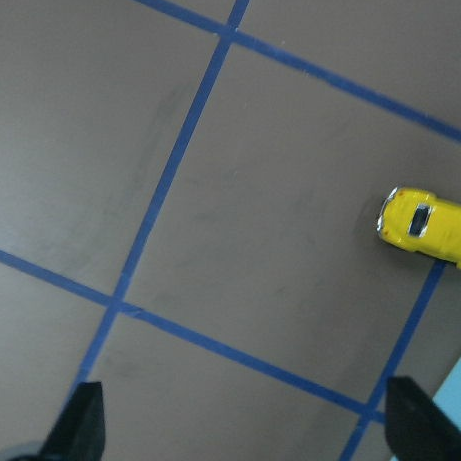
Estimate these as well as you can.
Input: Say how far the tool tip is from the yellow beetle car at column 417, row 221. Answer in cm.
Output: 25.1
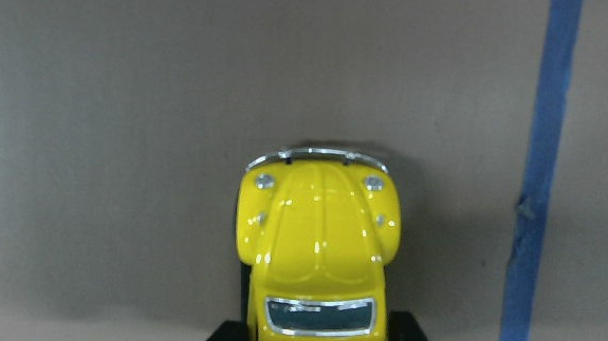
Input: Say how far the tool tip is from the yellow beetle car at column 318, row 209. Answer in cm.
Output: 4.9
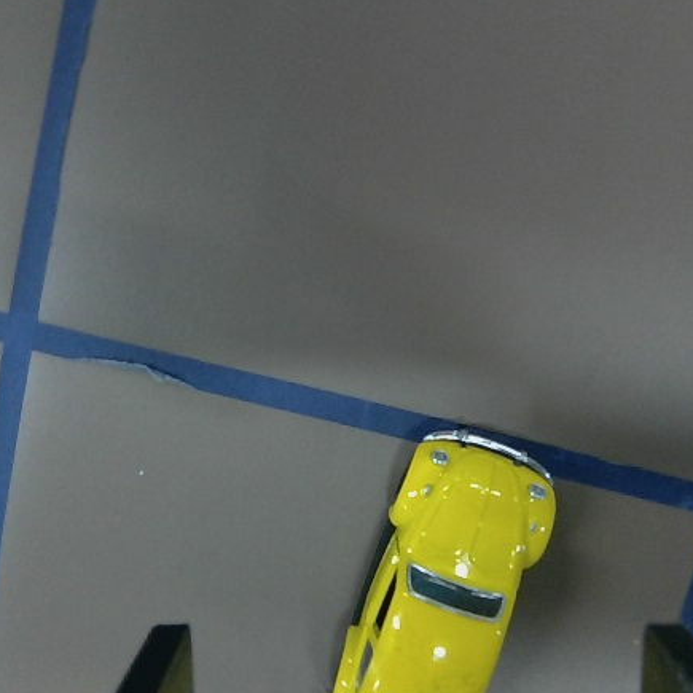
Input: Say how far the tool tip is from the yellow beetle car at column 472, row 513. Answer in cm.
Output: 5.4
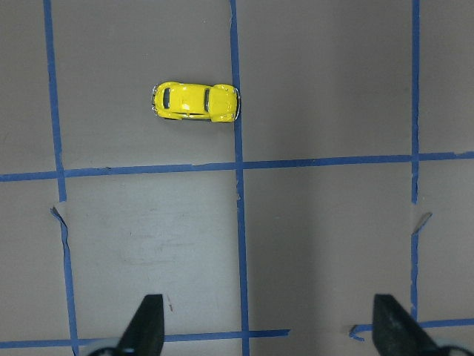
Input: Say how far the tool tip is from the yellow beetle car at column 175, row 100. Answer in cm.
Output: 31.9
